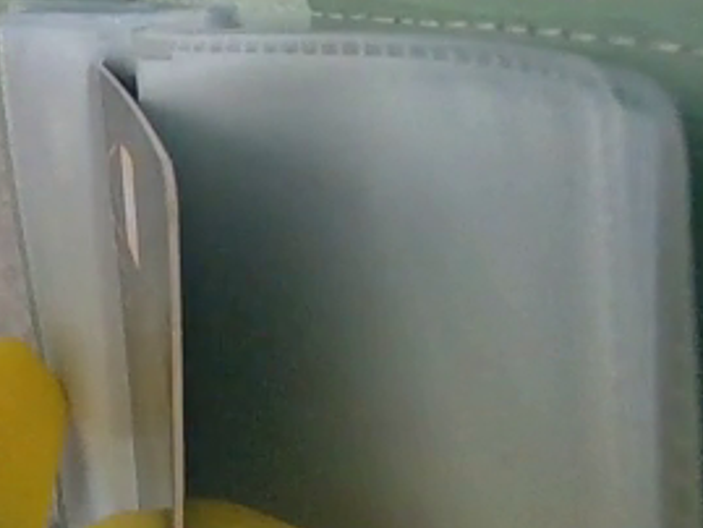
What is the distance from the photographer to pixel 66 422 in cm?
15.6

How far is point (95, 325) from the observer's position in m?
0.14

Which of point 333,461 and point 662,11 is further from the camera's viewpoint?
point 333,461

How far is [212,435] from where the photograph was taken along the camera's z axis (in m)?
0.12

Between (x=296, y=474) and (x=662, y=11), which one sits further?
(x=296, y=474)

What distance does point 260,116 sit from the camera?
95 millimetres

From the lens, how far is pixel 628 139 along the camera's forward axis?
6.1 cm

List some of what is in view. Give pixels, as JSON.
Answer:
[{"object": "held card", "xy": [145, 236]}, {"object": "clear sleeves", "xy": [398, 328]}]

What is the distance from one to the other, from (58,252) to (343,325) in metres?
0.07

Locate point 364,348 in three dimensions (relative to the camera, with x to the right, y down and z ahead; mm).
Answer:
(1, 7, 89)

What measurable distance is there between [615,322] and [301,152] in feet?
0.12

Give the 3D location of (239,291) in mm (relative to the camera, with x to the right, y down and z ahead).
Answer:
(-12, 3, 104)

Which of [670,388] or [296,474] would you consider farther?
[296,474]

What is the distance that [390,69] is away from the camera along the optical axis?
0.255ft

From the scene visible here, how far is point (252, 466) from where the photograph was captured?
0.11 metres

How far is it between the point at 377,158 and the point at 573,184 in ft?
0.07

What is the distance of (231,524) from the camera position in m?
0.09

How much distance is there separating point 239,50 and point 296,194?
0.01 m
